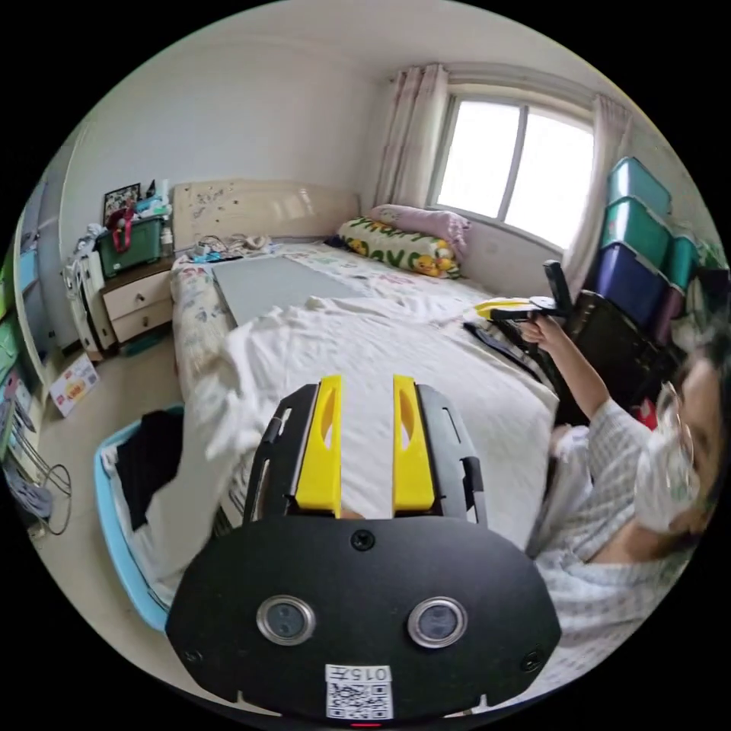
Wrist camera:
Find the distance between the surface at (382, 200) and the camera. Answer in cm. Say it as you would aloud.
two hundred fifty-six centimetres
Find the distance between the surface at (380, 489) and the camera. Answer in cm. Say it as you would aloud.
thirty-two centimetres
Camera distance of the surface at (349, 288)? Answer in cm. Say it as you would aloud.
one hundred eleven centimetres
Hey, which is nearer the camera, the surface at (457, 387) or the surface at (250, 452)?
the surface at (250, 452)
Camera distance of the surface at (199, 290)? Answer in cm. Say it as you would aloud.
ninety-four centimetres
distance from the surface at (201, 253) to the surface at (382, 200)? Answer in cm. Say it as you would aloud.
two hundred fifty-five centimetres
Work out how far the surface at (201, 253) is from the camera's viewpoint. Answer in cm. Say it as you would aloud.
one hundred forty-five centimetres
How distant is the surface at (199, 290) from the surface at (457, 387)? Answer in cm. Say it as you would aloud.
one hundred thirty-seven centimetres
